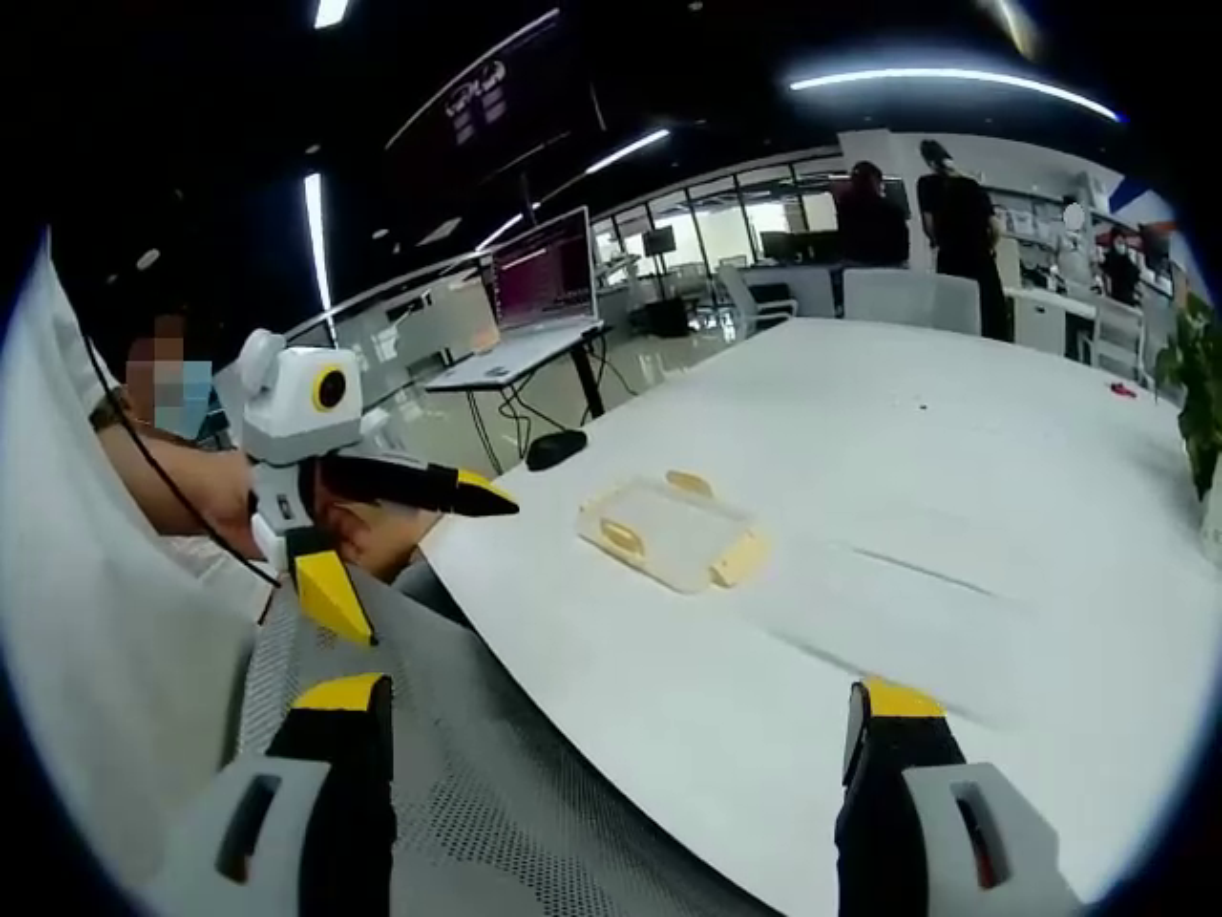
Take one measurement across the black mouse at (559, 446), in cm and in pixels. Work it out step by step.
Actual size ≈ 10.0 cm
Opposite edges: (526, 460), (586, 436)
Apparent size = √((586 - 526)² + (460 - 436)²) = 65 px
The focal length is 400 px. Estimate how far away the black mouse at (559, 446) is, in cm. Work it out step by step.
Distance from the camera = focal length × actual size / apparent size = 400 × 10.0 / 65 = 61.5 cm
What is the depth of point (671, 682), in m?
0.248
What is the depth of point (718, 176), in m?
4.164
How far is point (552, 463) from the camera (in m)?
0.595
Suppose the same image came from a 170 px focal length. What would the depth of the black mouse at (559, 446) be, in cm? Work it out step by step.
Distance from the camera = focal length × actual size / apparent size = 170 × 10.0 / 65 = 26.2 cm
